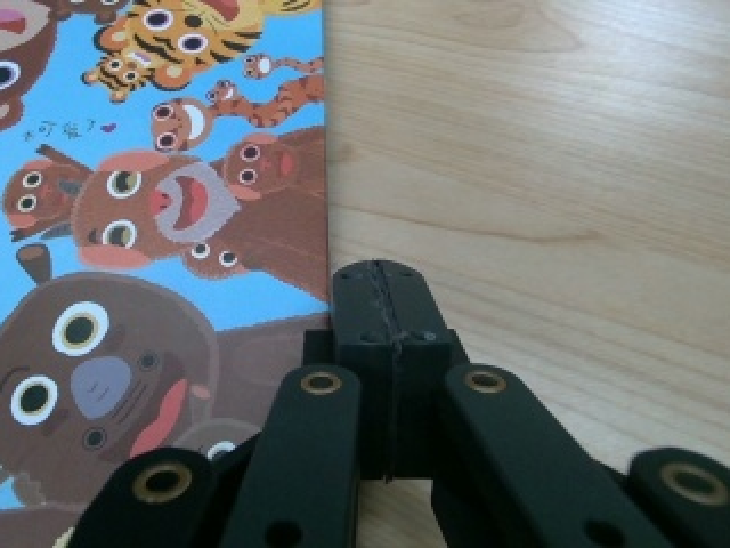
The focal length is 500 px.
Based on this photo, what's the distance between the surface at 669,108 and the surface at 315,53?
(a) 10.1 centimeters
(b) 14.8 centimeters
(a)
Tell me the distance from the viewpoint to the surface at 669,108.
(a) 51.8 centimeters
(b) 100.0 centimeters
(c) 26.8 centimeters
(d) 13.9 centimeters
(d)
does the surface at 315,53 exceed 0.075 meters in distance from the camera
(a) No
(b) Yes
(b)
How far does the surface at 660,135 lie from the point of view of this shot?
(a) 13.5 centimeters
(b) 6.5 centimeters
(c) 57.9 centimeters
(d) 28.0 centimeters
(a)
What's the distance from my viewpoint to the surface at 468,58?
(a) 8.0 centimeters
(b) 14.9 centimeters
(b)
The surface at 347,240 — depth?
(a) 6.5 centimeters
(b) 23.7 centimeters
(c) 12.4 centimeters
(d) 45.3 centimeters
(c)
